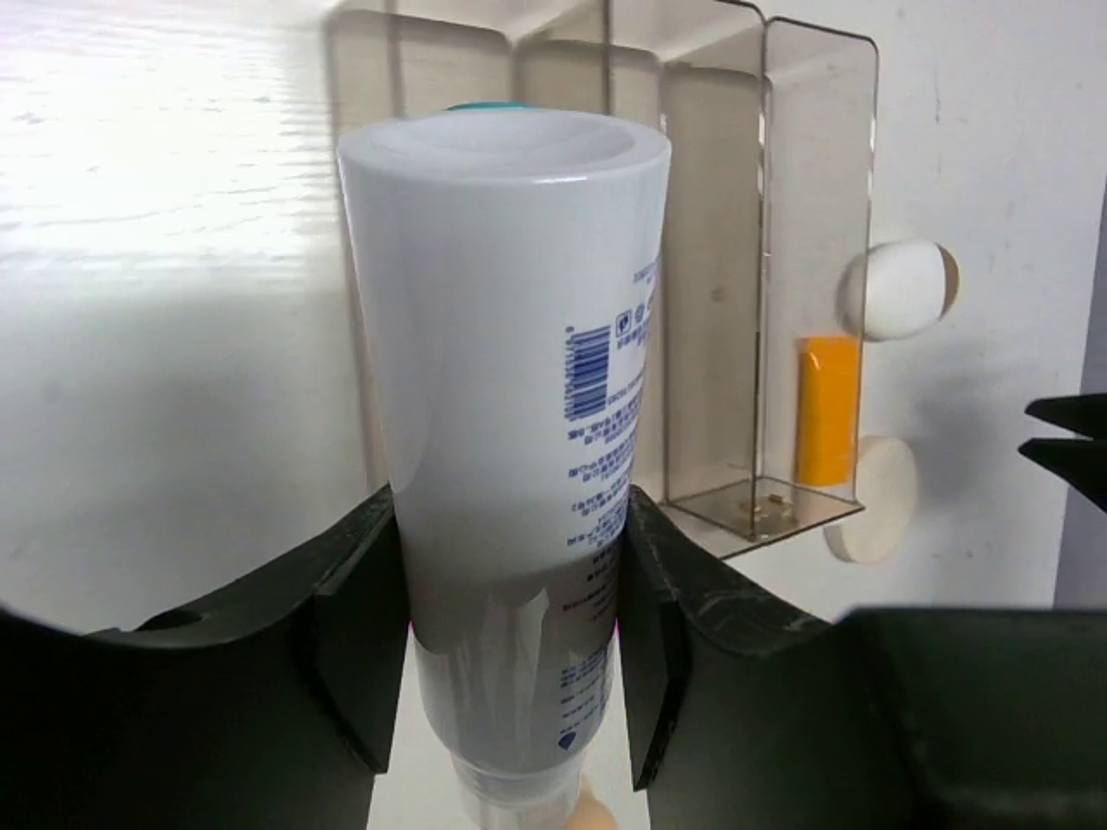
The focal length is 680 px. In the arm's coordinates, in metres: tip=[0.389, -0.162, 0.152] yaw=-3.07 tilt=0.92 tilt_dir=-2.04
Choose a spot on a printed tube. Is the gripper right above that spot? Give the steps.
Printed tube: at (504, 344)
Where the gripper would land: (330, 424)
Error right in the picture ≈ -0.034 m (as if seen from straight overhead; perspective puts the point's pixel right of the landing spot)
Error up in the picture ≈ 0.034 m
Picture right, in the arm's axes = (cos(yaw), sin(yaw)) = (cos(-3.07), sin(-3.07)) = (-0.997, -0.072)
Picture up, in the arm's axes = (-sin(yaw), cos(yaw)) = (0.072, -0.997)
Move = error right · picture right + error up · picture up = -0.034 · (-0.997, -0.072) + 0.034 · (0.072, -0.997) = (0.036, -0.031) m
New position = tip + move = (0.389, -0.162) + (0.036, -0.031) = (0.425, -0.193) m
Length of the move = √(0.036² + (-0.031)²) = 0.048 m
Lined up (within 0.02 m)? 0.048 ≥ 0.02, so no
